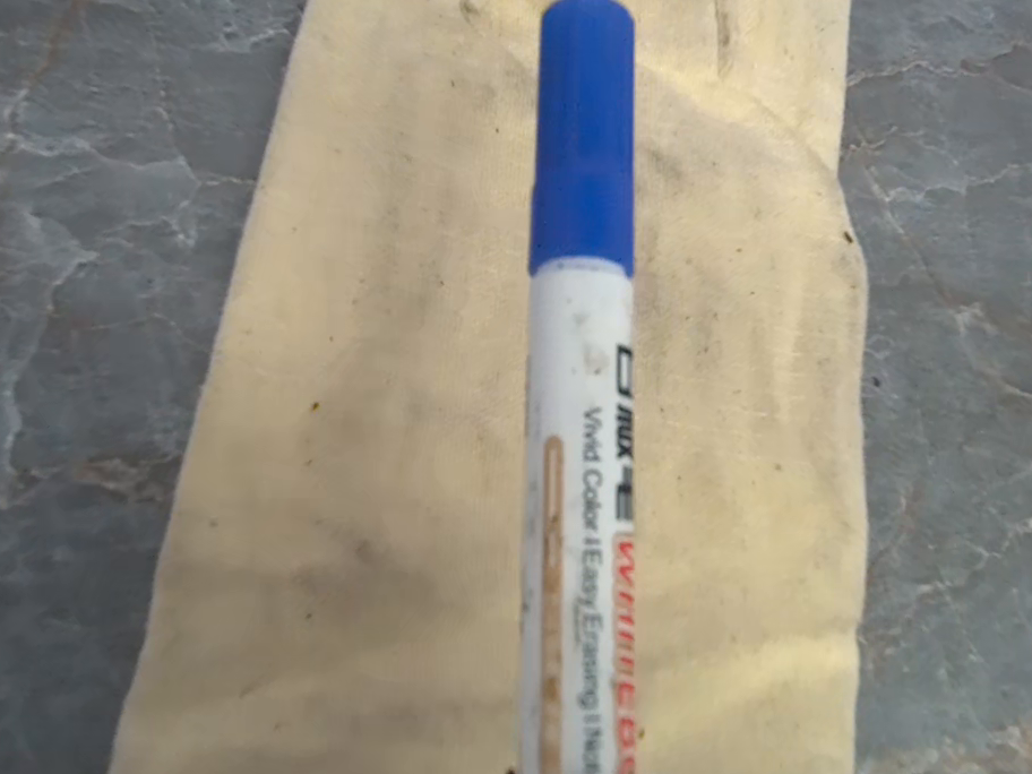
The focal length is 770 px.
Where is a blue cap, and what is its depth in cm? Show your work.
Location: (585, 65)
Endpoints: (536, 132), (632, 135)
Size in pixels = √((632 − 536)² + (135 − 132)²) = 96 px
True size ≈ 1.3 cm
Distance from the camera = focal length × true size ÷ size in pixels = 770 × 1.3 ÷ 96 = 10.4 cm
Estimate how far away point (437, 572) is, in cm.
14.0
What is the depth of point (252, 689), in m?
0.125
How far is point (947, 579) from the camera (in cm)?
18.3
